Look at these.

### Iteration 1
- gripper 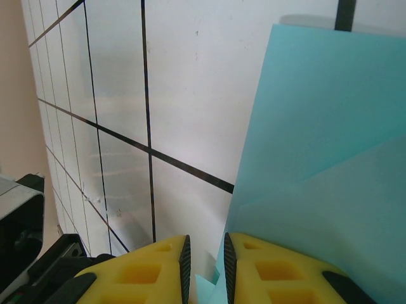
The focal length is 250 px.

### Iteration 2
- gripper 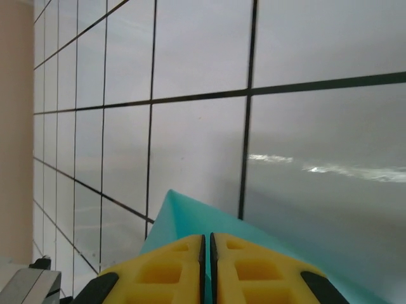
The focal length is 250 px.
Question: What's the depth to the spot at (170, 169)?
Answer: 7.5 inches.

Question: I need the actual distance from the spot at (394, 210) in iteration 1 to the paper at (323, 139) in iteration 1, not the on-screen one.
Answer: 0.9 inches.

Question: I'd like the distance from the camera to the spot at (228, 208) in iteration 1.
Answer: 3.9 inches.

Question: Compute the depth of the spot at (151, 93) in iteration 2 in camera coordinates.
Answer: 8.2 inches.

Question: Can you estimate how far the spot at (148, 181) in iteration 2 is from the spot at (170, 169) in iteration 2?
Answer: 1.3 inches.

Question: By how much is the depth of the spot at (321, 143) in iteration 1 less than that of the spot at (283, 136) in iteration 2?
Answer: 2.2 inches.

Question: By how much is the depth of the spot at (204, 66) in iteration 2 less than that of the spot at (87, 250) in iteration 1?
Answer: 8.0 inches.

